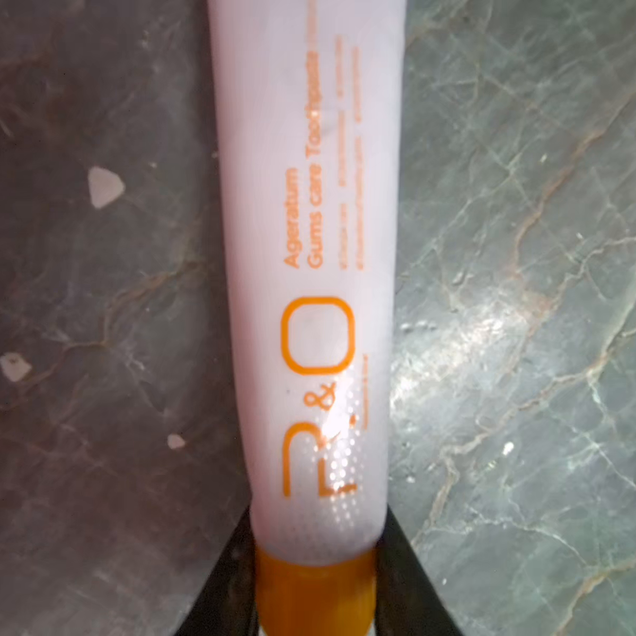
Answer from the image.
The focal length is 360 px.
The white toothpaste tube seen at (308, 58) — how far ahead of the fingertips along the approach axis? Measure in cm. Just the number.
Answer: 1.9
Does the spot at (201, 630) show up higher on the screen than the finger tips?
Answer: no
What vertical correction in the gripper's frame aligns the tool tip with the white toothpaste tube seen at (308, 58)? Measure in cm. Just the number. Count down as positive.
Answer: -9.8
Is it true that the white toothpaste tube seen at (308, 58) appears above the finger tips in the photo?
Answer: yes
